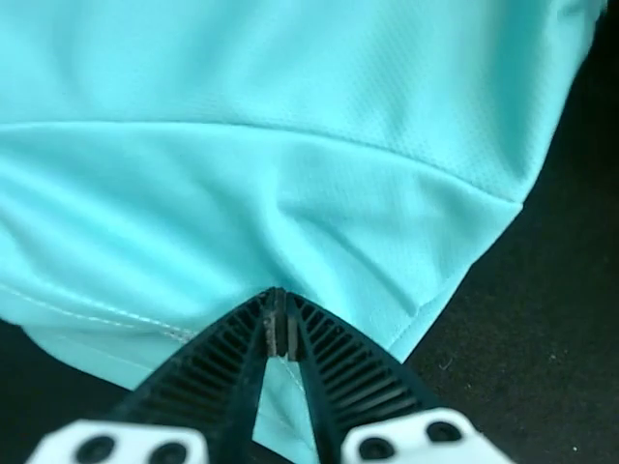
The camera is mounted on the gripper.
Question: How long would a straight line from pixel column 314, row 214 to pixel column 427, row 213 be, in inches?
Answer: 1.3 in

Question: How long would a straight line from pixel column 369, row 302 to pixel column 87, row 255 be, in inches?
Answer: 3.3 in

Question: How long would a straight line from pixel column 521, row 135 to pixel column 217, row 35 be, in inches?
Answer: 3.4 in

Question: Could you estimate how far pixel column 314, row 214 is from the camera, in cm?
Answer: 12.7 cm

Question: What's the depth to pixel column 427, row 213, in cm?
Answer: 12.6 cm

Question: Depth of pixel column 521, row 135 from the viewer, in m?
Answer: 0.120 m

